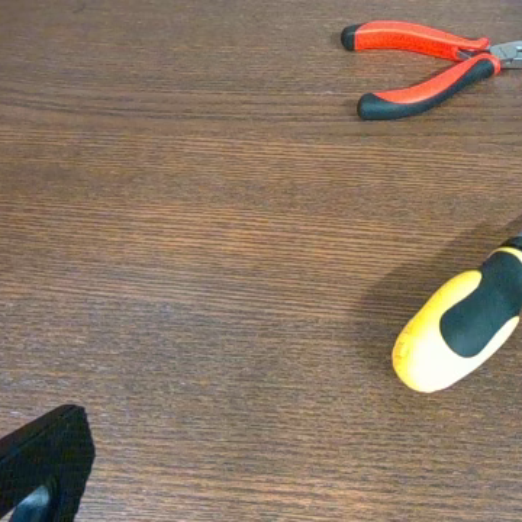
**Question:** Should someone behind the camera, looking the same way, grab the pliers seen at (483, 58) with their left or right hand to avoid reaching across their body?
**Answer:** Right.

**Question:** Under the convention that brightness falls off with distance from the lens in a depth image, which object shows up more brightly, the pliers seen at (483, 58) or the screwdriver seen at (461, 326)?
**Answer:** The screwdriver.

**Question:** If the image is read out row by row starting from the top, is the screwdriver seen at (461, 326) reached before the pliers seen at (483, 58)?
**Answer:** No.

**Question:** A person stands in front of the camera, facing it. Which of their hands, right or left, is farther from the screwdriver seen at (461, 326)?
**Answer:** Right.

**Question:** If this photo were converted to a disparity image with closer points shown lighter, which would be darker, the pliers seen at (483, 58) or the screwdriver seen at (461, 326)?
**Answer:** The pliers.

